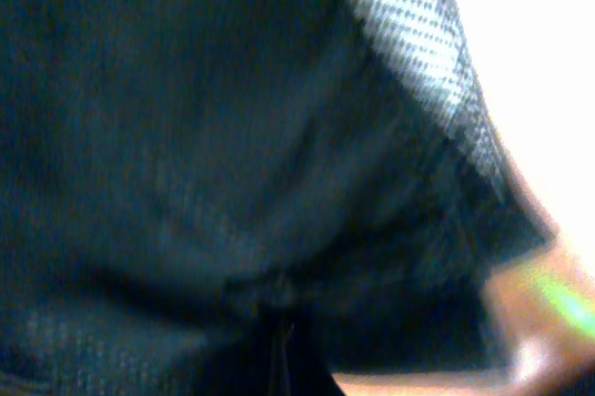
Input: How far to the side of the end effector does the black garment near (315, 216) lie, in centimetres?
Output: Estimate: 1.2cm right.
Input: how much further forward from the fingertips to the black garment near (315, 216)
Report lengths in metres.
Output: About 0.037m.
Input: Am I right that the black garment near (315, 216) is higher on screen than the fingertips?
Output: Yes.
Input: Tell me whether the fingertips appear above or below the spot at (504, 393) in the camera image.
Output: In the camera image, the fingertips are above the spot at (504, 393).
